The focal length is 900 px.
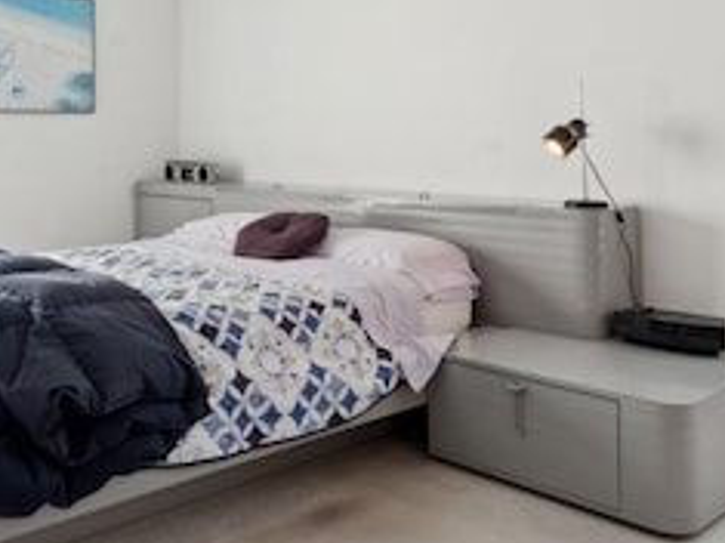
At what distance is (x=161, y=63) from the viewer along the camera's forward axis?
5.31 metres

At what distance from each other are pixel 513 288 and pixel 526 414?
696 millimetres

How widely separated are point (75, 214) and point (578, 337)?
2.88 m

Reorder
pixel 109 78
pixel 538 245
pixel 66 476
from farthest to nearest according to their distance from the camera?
pixel 109 78 → pixel 538 245 → pixel 66 476

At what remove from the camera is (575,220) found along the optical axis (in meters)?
3.42

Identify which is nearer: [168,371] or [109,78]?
[168,371]

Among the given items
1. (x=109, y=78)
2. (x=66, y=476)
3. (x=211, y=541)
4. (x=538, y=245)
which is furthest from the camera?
(x=109, y=78)

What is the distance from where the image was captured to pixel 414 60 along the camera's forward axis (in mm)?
4204

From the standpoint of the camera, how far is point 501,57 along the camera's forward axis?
390 centimetres

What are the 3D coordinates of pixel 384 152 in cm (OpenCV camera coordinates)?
(9, -59, 440)

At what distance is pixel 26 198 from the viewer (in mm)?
4734

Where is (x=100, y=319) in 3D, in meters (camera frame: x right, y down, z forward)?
(-0.70, 0.12, 2.35)

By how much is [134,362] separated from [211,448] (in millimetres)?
406

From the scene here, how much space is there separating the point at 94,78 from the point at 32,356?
319 cm

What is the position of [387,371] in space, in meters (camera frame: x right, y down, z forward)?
(0.06, 0.32, 3.19)

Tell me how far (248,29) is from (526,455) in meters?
2.92

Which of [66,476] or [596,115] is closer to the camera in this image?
[66,476]

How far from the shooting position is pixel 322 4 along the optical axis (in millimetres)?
4542

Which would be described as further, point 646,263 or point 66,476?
point 646,263

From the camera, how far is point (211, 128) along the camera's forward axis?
207 inches

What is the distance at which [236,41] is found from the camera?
16.5 ft

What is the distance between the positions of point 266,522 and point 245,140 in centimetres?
273

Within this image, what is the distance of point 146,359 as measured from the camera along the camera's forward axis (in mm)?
2376
